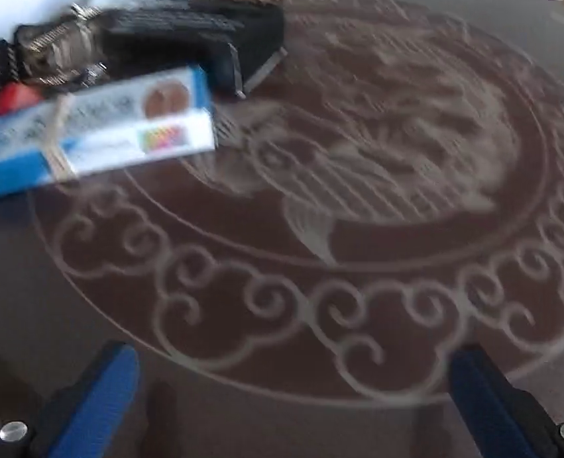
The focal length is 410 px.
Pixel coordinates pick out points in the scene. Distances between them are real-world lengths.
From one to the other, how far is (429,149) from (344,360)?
11.2 centimetres

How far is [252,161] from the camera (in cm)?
18.1

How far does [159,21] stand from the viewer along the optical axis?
8.16 inches

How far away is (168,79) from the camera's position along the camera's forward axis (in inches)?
7.31

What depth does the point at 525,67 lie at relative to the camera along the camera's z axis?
9.51 inches

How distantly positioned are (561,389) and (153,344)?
0.145 metres

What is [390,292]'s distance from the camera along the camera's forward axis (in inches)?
5.49

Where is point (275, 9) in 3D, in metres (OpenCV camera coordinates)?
(-0.004, -0.125, 0.207)

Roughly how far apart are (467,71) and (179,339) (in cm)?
23.1

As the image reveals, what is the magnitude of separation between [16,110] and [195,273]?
0.151m

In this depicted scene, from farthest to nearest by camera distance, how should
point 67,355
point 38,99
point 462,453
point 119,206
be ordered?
point 38,99 → point 119,206 → point 67,355 → point 462,453

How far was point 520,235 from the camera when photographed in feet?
0.499

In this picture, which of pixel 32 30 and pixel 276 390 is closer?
pixel 276 390

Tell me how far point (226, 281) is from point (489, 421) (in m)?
0.098

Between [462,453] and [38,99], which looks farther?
[38,99]

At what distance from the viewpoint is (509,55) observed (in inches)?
9.87

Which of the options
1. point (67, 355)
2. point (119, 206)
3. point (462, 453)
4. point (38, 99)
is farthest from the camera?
point (38, 99)

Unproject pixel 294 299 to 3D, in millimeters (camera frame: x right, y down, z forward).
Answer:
(4, 24, 139)

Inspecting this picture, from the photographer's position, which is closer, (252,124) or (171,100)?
(171,100)

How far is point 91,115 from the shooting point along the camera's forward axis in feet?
0.565

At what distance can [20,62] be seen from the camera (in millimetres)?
215

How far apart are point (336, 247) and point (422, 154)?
6.9 cm

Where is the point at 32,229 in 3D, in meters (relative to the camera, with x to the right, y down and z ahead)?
(-0.115, 0.000, 0.163)
